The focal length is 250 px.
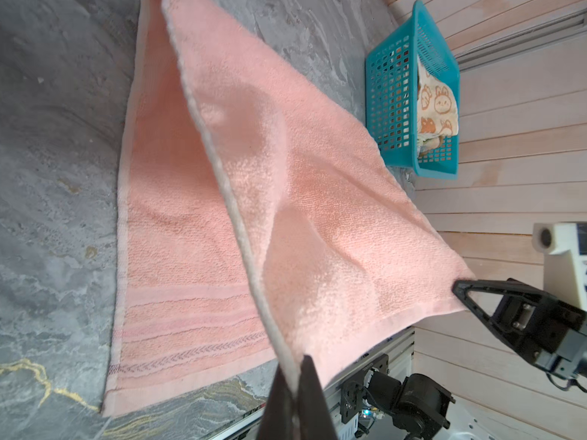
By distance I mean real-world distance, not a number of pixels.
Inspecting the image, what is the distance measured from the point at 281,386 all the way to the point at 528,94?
0.89 metres

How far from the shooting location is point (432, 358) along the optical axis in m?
0.74

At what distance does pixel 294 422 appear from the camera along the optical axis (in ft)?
0.22

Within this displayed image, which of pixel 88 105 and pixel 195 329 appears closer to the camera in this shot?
pixel 88 105

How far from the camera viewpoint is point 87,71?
7.54 inches

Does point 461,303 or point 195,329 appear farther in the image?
point 461,303

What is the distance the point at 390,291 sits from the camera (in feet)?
0.73

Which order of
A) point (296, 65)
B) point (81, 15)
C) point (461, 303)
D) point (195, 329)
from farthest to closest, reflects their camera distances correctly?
point (296, 65)
point (461, 303)
point (195, 329)
point (81, 15)

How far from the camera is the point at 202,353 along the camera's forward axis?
259mm

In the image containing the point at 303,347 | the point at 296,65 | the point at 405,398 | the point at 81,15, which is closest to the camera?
the point at 303,347

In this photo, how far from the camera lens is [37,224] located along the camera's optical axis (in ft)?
0.57

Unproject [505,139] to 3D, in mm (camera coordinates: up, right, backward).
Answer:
(198, 558, -667)

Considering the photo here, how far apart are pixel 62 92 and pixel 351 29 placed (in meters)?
0.45

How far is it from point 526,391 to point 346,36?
857 millimetres

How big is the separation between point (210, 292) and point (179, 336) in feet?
0.15

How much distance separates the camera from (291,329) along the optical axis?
0.301ft

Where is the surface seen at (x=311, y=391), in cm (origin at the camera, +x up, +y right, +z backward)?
(-4.8, 0.5, -7.4)

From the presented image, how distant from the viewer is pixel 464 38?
0.67 meters

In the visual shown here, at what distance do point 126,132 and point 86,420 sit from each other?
0.21m

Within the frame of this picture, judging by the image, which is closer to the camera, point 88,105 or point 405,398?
point 88,105

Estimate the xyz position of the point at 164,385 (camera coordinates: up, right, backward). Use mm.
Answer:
(-144, -120, -232)

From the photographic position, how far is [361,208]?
24.2 centimetres
